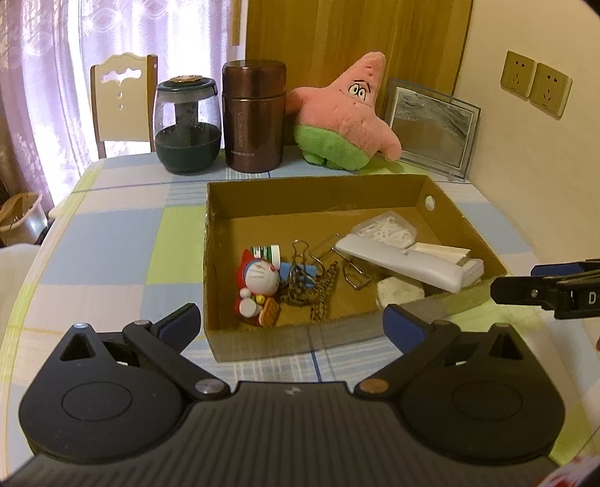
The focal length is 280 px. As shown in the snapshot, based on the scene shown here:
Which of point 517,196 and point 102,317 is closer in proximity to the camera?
point 102,317

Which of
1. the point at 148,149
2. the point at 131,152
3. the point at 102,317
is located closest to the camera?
the point at 102,317

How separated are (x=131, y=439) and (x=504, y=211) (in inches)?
25.44

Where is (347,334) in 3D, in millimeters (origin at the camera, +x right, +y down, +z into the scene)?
(50, 88, 243)

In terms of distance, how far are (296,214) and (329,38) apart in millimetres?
354

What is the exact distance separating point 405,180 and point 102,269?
452 millimetres

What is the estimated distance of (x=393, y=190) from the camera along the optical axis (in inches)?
16.32

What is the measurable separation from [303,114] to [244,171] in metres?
0.147

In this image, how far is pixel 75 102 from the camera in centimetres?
95.2

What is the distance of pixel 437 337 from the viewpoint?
0.080 m

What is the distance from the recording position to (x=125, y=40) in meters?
0.867

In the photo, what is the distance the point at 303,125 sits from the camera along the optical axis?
1.542 feet

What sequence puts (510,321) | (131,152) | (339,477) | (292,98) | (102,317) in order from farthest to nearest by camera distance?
1. (131,152)
2. (292,98)
3. (510,321)
4. (102,317)
5. (339,477)

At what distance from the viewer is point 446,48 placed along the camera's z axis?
462mm

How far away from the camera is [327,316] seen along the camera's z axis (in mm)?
285

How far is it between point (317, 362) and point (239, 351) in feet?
0.251

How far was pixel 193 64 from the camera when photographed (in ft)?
3.501

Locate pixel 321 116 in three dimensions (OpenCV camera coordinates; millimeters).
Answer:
(49, -209, 446)

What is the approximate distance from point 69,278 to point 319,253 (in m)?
0.332

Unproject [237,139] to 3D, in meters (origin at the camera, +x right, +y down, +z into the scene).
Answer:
(-0.094, -0.169, 0.451)

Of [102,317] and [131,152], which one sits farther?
[131,152]

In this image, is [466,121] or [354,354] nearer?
[354,354]

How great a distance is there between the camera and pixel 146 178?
449 millimetres
